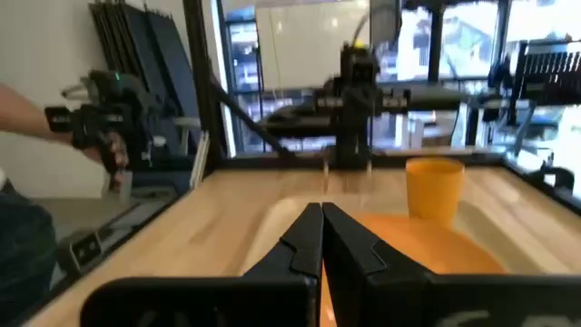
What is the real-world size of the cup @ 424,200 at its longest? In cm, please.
The longest visible dimension of the cup @ 424,200 is 10.0 cm.

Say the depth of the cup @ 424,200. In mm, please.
The z-distance from the camera to the cup @ 424,200 is 415 mm.

